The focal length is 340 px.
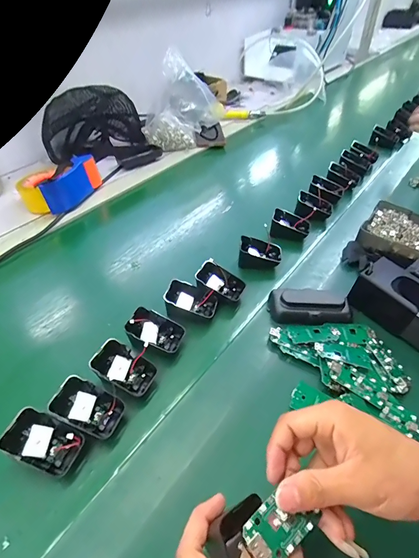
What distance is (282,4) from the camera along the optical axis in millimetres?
1348

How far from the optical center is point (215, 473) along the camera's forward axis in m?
0.328

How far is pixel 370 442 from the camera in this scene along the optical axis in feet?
0.789

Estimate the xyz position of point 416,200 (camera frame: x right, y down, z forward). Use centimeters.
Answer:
(45.2, -17.2, 74.3)

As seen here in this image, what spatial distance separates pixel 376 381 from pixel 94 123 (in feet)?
2.797

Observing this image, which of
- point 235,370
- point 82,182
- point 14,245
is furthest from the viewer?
point 82,182

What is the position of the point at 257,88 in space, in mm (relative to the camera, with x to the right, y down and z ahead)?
(181, -726, 1291)

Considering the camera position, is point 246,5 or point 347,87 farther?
point 347,87

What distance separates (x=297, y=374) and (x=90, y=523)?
0.249 metres

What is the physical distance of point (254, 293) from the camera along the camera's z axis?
1.682 feet

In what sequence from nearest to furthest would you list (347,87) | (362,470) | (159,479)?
1. (362,470)
2. (159,479)
3. (347,87)

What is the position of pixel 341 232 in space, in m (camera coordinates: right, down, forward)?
(0.239, -0.084, 0.617)

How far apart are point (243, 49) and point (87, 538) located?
1.518m

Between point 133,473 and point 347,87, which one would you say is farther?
point 347,87

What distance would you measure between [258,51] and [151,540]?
5.092 feet

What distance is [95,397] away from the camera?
1.204ft

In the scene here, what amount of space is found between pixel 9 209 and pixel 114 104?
0.369m

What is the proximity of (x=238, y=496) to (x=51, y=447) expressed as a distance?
186 mm

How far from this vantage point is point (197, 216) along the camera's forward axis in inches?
26.33

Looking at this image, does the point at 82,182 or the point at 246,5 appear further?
the point at 246,5

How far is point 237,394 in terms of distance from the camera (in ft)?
1.249

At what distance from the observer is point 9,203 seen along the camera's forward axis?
0.687 m

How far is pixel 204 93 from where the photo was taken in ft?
2.642
